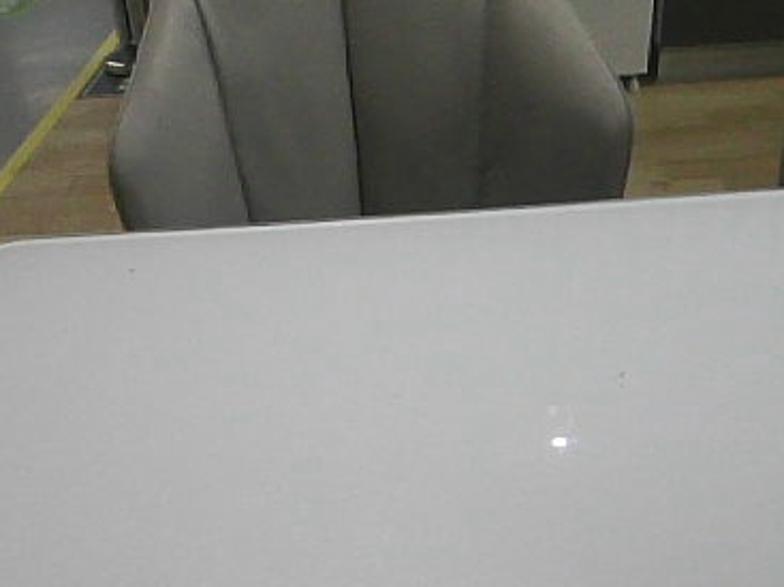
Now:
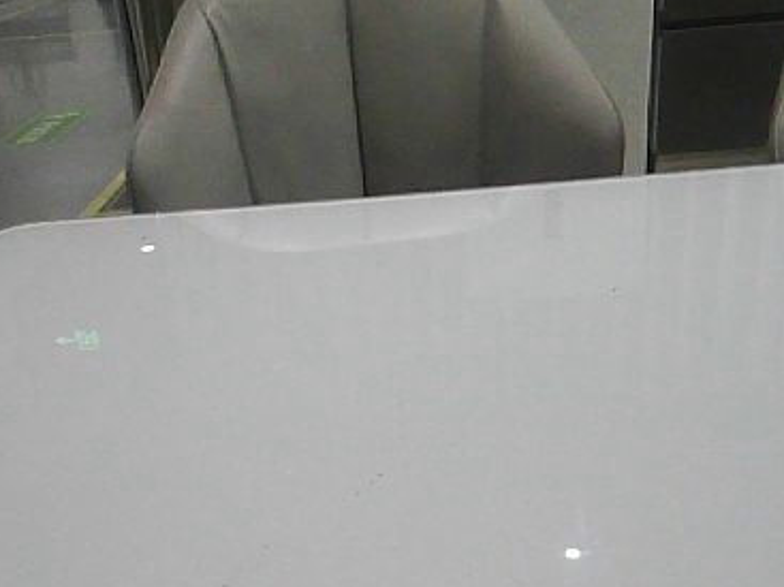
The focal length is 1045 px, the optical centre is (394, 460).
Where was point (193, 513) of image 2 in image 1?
out of view
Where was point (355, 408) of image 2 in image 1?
[354, 540]
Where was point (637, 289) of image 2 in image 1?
[643, 374]
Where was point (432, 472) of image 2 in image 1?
out of view
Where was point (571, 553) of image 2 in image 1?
out of view
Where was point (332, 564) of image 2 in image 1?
out of view
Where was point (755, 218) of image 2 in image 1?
[766, 272]
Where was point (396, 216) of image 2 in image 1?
[393, 249]
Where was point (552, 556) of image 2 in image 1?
out of view
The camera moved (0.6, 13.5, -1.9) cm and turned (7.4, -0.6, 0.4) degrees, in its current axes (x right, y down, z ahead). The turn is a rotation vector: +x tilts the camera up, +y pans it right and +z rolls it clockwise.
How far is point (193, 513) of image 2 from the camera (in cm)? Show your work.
In image 1: out of view, so can't triangulate
Estimated depth ≈ 46.3 cm
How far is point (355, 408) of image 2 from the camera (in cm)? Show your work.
In image 1: (354, 540)
Lens distortion: small
Corrected for the turn = (354, 540) rotated by (-7.4, 0.6, -0.4) degrees = (365, 678)
Parallax in y = 678 - 408 = 270 px
Pixels from centre = 678 - 460 = 218 px
Depth = (focal length · move down - pixels from centre · move ahead) / parallax = (1045 · 13.5 - 218 · (-1.9)) / 270 = (14107.5 - (-414.2)) / 270 = 14521.7 / 270 = 53.8 cm
